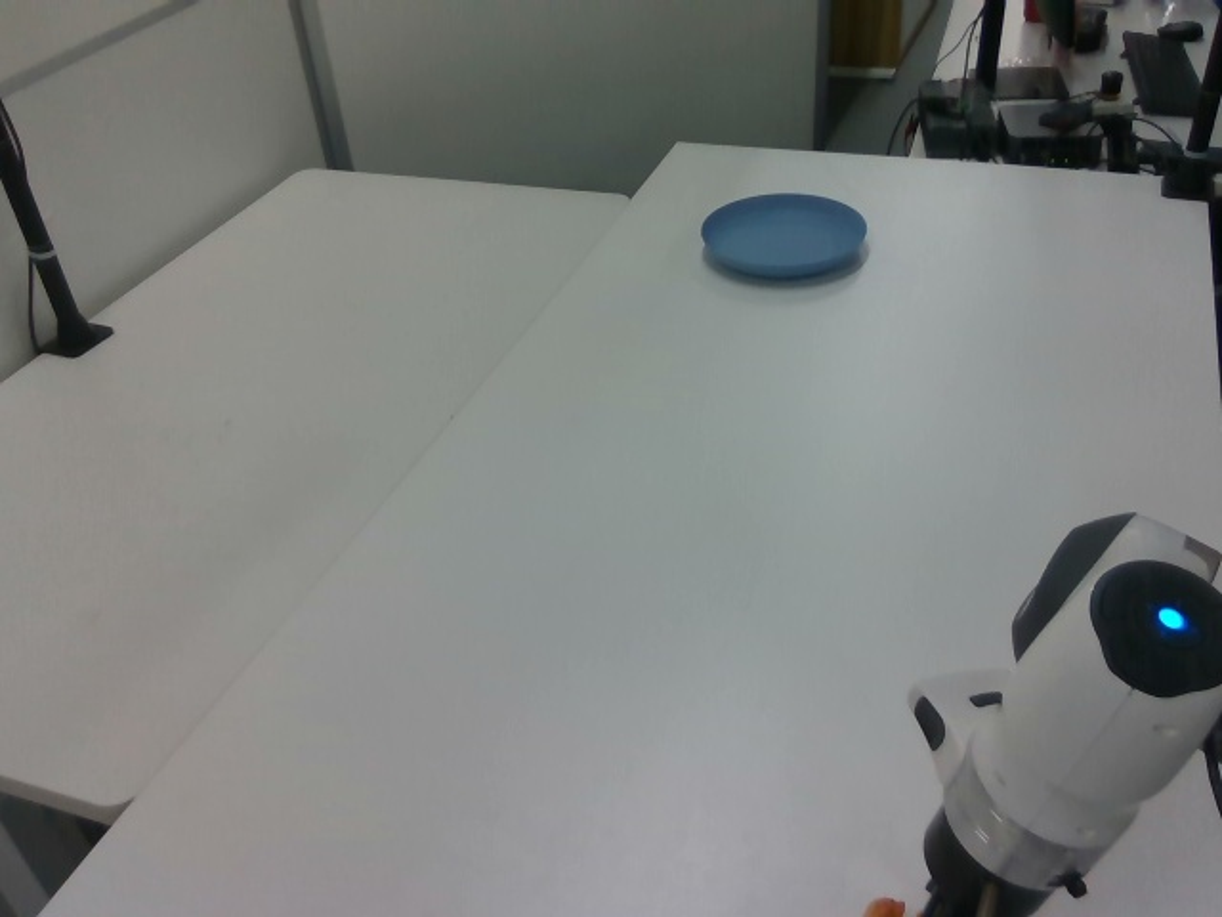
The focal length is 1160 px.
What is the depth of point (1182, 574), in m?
0.540
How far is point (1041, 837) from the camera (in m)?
0.582
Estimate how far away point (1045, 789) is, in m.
0.567
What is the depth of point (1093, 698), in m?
0.523
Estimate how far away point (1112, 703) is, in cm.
51.8
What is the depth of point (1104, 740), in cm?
52.8
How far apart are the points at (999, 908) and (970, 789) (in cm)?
8.2
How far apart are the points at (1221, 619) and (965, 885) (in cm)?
21.6
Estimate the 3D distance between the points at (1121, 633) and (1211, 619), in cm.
4.3
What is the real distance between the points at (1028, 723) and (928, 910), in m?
0.193
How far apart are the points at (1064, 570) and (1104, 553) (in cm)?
2.2
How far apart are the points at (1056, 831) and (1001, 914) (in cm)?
9.5
